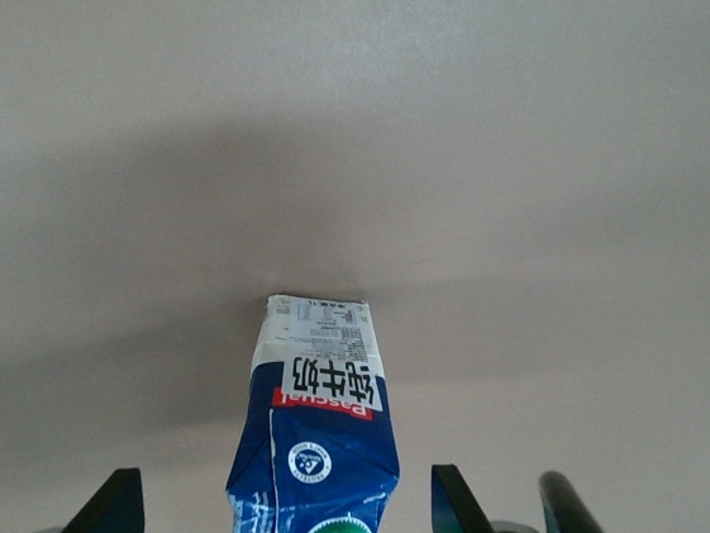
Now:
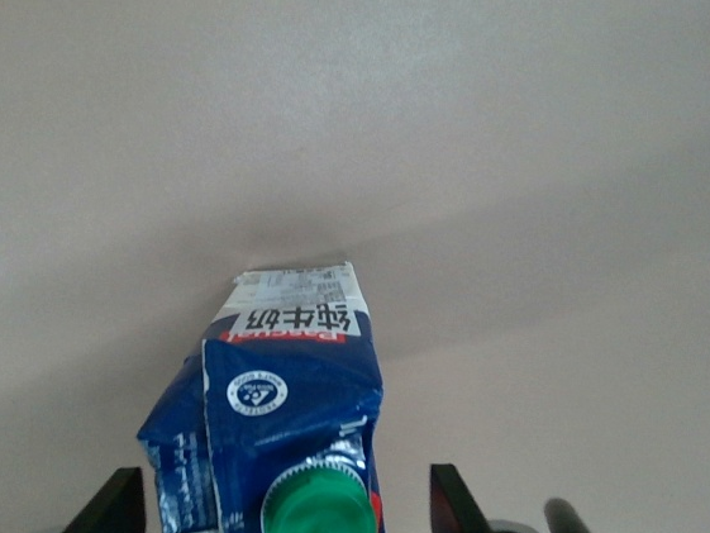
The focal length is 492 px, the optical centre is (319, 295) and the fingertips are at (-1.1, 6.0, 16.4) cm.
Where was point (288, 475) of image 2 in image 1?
[323, 526]
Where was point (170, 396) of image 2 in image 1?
[248, 458]
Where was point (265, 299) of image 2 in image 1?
[297, 338]
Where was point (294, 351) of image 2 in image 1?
[334, 424]
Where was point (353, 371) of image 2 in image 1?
[379, 456]
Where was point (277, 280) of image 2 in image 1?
[305, 313]
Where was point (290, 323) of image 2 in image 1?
[328, 388]
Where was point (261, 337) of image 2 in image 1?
[308, 403]
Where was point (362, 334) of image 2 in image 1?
[383, 408]
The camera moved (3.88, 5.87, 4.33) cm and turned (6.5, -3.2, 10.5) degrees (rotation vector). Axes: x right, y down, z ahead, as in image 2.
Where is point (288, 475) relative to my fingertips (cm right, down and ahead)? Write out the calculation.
In image 1: (323, 526)
Lens distortion: small
Without the rotation = (323, 526) rotated by (-6.5, 3.2, -10.5) degrees = (402, 592)
Disparity in y = 592 - 475 = 117 px
Pixels from centre = 592 - 295 = 297 px
Depth = (focal length · move down - pixels from centre · move ahead) / disparity = (492 · 5.87 - 297 · 4.33) / 117 = (2888.04 - 1286.01) / 117 = 1602.03 / 117 = 13.7 cm
Right of the camera = (x - centre x) · depth / focal length = (288 - 319) · 13.7 / 492 = -0.9 cm
Down from the camera = (y - centre y) · depth / focal length = (475 - 295) · 13.7 / 492 = 5.0 cm
From the fingertips = (right, down, depth) - fingertips = (-0.9, 5.0, 13.7) - (-1.1, 6.0, 16.4) = (0.2, -1.0, -2.7) cm
Is that point where the fingertips would close? maybe
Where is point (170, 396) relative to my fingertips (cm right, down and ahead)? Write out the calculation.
In image 1: (248, 458)
Lens distortion: small
Without the rotation = (248, 458) rotated by (-6.5, 3.2, -10.5) degrees = (310, 530)
Disparity in x = 310 - 170 = 140 px
Pixels from centre = 310 - 319 = -9 px
Depth = (focal length · move right - pixels from centre · move ahead) / disparity = (492 · 3.88 - (-9) · 4.33) / 140 = (1908.96 - (-38.97)) / 140 = 1947.93 / 140 = 13.9 cm
Right of the camera = (x - centre x) · depth / focal length = (170 - 319) · 13.9 / 492 = -4.2 cm
Down from the camera = (y - centre y) · depth / focal length = (396 - 295) · 13.9 / 492 = 2.9 cm
From the fingertips = (right, down, depth) - fingertips = (-4.2, 2.9, 13.9) - (-1.1, 6.0, 16.4) = (-3.1, -3.1, -2.5) cm
Is that point where the fingertips would close? no
